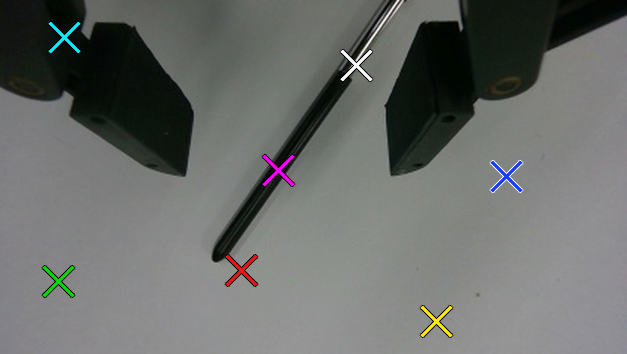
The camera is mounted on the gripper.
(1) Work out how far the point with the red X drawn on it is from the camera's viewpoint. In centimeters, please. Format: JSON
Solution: {"answer_cm": 15.1}
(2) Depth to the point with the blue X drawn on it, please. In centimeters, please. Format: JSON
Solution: {"answer_cm": 15.1}
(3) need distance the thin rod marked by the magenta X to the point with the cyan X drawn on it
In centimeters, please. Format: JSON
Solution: {"answer_cm": 9.1}
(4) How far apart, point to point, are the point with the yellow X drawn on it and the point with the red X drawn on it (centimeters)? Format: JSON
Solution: {"answer_cm": 9.9}
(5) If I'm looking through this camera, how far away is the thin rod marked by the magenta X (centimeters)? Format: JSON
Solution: {"answer_cm": 14.3}
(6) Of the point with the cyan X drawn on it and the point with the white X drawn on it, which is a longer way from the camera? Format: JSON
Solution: {"answer": "point with the white X drawn on it"}
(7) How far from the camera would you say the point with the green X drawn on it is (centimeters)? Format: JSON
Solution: {"answer_cm": 14.8}
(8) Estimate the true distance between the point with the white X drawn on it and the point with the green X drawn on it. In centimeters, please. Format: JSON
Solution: {"answer_cm": 16.9}
